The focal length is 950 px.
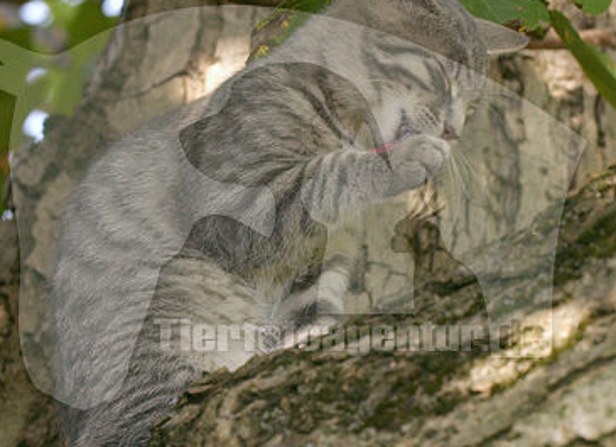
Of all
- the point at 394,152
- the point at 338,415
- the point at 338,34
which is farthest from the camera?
the point at 338,34

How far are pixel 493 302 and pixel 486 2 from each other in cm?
69

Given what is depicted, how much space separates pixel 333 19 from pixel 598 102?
3.55 ft

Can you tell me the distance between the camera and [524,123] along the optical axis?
11.1ft

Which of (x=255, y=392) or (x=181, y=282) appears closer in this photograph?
(x=255, y=392)

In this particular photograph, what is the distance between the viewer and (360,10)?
3.26m

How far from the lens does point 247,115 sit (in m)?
3.00

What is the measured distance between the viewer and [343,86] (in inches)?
125

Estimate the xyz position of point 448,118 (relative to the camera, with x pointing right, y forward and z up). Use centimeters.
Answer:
(45, 310, 34)

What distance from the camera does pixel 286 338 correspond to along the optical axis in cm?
293

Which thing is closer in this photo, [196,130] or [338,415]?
[338,415]

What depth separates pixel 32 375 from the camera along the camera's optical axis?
315 centimetres

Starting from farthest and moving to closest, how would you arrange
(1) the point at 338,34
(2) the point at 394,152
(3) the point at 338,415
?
(1) the point at 338,34
(2) the point at 394,152
(3) the point at 338,415

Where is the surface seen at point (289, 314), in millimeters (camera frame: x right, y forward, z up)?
(-60, 3040, -293)

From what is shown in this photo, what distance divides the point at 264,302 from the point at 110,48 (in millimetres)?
1320

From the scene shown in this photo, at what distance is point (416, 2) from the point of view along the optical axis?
3.15m

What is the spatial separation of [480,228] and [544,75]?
2.37ft

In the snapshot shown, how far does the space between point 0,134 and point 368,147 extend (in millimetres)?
1718

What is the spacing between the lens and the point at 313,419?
173 cm

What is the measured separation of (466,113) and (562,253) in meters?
1.50

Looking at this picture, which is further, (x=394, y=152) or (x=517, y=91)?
(x=517, y=91)

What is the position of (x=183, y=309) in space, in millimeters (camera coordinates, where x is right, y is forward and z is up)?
(-368, 2783, -254)

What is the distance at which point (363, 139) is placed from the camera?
123 inches
